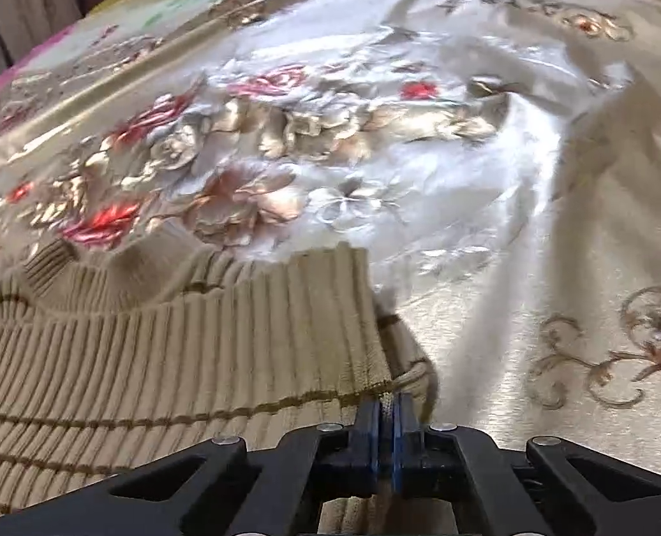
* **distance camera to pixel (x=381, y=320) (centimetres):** 20
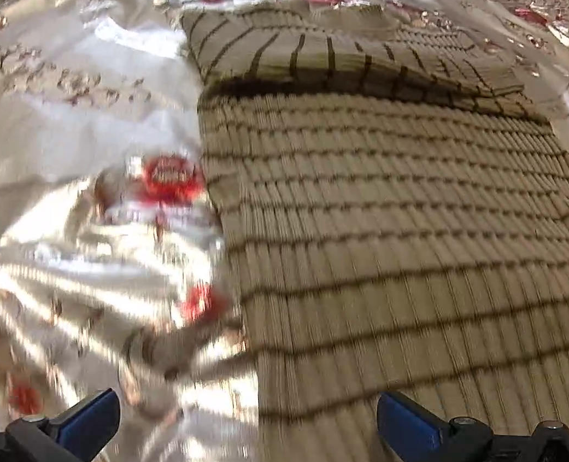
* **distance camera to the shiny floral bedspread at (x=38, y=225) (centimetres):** 20
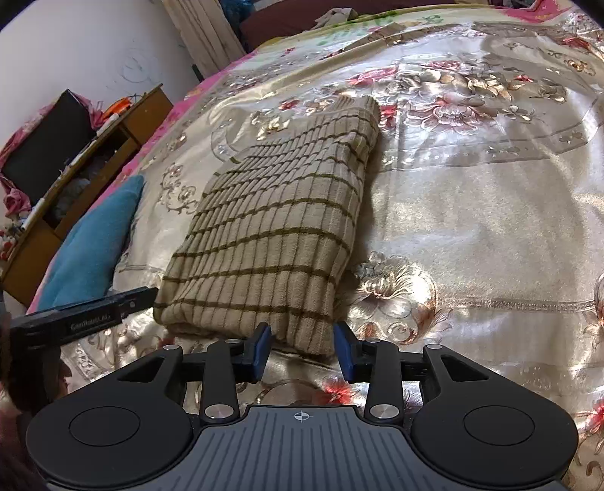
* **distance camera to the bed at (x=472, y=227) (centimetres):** 19
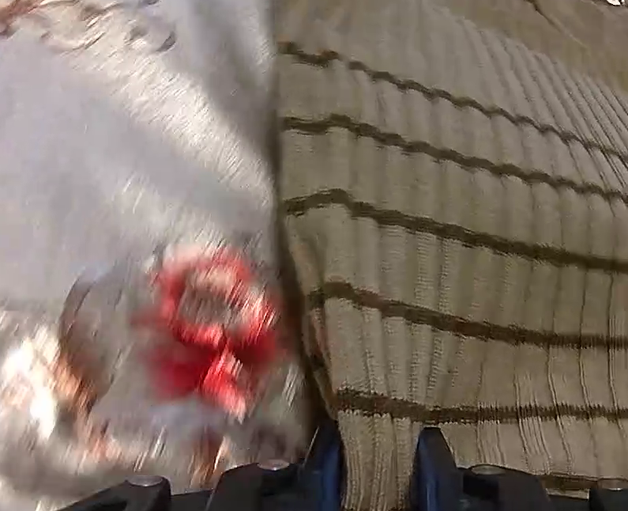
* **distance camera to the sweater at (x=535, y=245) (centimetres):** 17
